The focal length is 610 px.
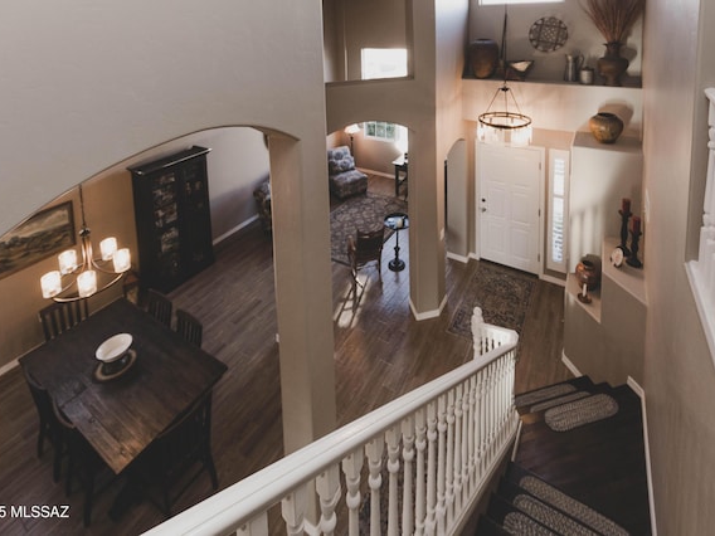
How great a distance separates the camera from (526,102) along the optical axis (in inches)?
299

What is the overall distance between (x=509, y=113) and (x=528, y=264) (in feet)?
7.19

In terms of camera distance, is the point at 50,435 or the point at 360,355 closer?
the point at 50,435

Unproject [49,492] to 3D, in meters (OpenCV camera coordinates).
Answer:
(-2.53, 1.84, 5.02)

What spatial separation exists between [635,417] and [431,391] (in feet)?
11.6

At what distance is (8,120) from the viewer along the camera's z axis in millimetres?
2191

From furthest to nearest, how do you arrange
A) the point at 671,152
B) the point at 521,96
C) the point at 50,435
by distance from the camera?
the point at 521,96 → the point at 50,435 → the point at 671,152

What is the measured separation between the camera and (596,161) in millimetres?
6676

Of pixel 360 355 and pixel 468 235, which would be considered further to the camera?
pixel 468 235

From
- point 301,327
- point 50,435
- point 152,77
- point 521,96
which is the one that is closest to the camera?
point 152,77

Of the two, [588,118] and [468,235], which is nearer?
[588,118]

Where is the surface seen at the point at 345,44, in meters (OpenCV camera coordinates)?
(-0.21, -3.90, 10.60)

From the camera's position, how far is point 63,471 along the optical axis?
5.23 meters

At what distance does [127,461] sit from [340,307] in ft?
12.8

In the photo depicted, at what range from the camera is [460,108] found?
7955mm

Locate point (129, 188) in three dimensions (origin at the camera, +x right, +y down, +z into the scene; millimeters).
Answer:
(-2927, -1025, 7820)

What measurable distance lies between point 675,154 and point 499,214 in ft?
18.0

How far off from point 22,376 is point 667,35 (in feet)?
22.2

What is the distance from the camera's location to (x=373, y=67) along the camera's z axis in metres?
10.6

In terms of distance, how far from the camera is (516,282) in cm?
841

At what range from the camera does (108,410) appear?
4.70 m

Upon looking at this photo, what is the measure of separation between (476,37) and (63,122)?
6.80 meters

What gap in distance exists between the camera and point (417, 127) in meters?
6.95
